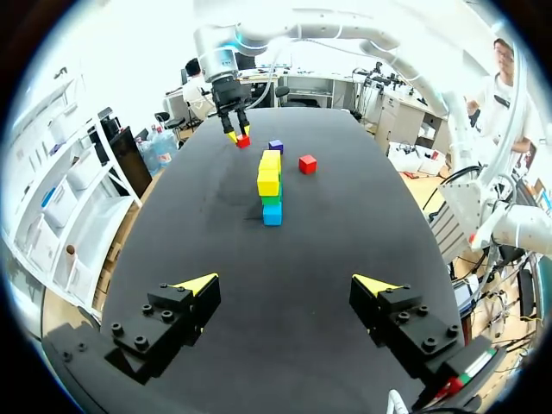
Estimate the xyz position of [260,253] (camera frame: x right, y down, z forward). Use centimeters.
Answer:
(-3.9, 6.9, 29.2)

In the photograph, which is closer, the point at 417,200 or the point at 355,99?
the point at 417,200

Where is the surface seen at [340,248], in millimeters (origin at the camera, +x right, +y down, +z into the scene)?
(95, 64, 295)

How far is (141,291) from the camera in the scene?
0.229 meters

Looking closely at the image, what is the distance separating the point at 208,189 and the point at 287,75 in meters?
2.388

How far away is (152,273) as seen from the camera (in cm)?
25.4

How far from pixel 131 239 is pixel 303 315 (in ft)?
1.267

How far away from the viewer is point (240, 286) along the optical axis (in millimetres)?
253

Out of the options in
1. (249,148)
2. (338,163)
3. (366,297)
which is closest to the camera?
(366,297)

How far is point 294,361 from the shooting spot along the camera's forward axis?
0.179 m

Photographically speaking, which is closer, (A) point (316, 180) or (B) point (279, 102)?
(A) point (316, 180)

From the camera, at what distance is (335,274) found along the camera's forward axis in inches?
10.42

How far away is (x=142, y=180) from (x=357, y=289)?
215.1 cm

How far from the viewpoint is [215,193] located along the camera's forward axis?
1.262 feet

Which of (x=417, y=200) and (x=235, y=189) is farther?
(x=417, y=200)

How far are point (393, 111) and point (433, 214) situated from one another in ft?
4.426

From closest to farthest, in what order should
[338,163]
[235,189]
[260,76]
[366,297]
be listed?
[366,297] < [235,189] < [338,163] < [260,76]

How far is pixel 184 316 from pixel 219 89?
47.8 cm

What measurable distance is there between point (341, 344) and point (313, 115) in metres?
0.793

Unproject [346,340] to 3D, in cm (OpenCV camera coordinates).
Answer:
(8.6, 18.0, 19.5)

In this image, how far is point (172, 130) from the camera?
1.779 metres

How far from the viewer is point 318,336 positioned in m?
0.203

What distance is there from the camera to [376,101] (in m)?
1.890
